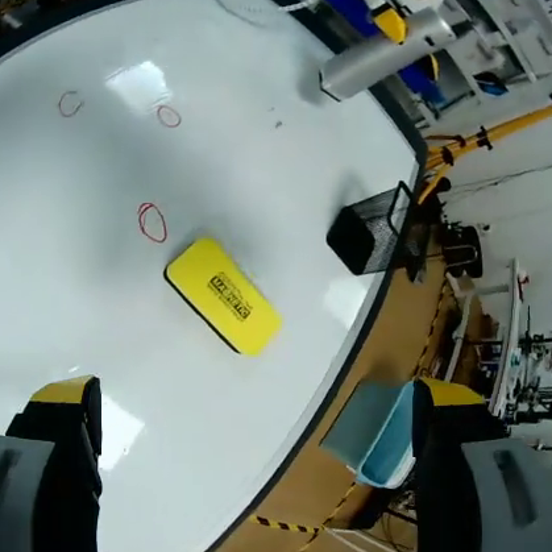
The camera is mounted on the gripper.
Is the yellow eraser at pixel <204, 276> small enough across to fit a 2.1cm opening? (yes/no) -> No.
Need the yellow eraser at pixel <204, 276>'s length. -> 10.8cm.
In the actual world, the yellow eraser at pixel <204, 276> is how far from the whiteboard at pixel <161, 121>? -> 17.2cm.
